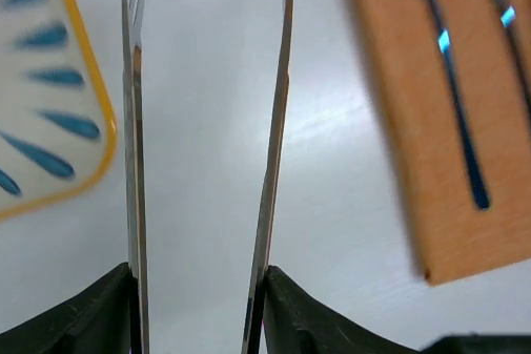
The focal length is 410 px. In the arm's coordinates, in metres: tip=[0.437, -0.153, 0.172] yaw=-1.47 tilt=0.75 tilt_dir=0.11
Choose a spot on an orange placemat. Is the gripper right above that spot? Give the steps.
Orange placemat: at (464, 241)
Spot straight below the gripper: (208, 221)
Error right in the picture ≈ 0.185 m
Error up in the picture ≈ -0.014 m
Picture right, in the arm's axes = (cos(yaw), sin(yaw)) = (cos(-1.47), sin(-1.47)) = (0.101, -0.995)
Picture up, in the arm's axes = (-sin(yaw), cos(yaw)) = (0.995, 0.101)
Move = error right * picture right + error up * picture up = 0.185 * (0.101, -0.995) + (-0.014) * (0.995, 0.101) = (0.005, -0.185) m
Goal = tip + move = (0.437, -0.153) + (0.005, -0.185) = (0.442, -0.338) m
Length of the move = sqrt(0.005^2 + (-0.185)^2) = 0.185 m
Lined up (within 0.02 m)? 0.185 >= 0.02, so no
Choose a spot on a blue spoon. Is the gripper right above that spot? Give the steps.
Blue spoon: at (506, 11)
Spot straight below the gripper: (208, 221)
Error right in the picture ≈ 0.197 m
Error up in the picture ≈ 0.142 m
Picture right, in the arm's axes = (cos(yaw), sin(yaw)) = (cos(-1.47), sin(-1.47)) = (0.101, -0.995)
Picture up, in the arm's axes = (-sin(yaw), cos(yaw)) = (0.995, 0.101)
Move = error right * picture right + error up * picture up = 0.197 * (0.101, -0.995) + 0.142 * (0.995, 0.101) = (0.161, -0.182) m
Goal = tip + move = (0.437, -0.153) + (0.161, -0.182) = (0.598, -0.335) m
Length of the move = sqrt(0.161^2 + (-0.182)^2) = 0.243 m
Lined up (within 0.02 m)? 0.243 >= 0.02, so no
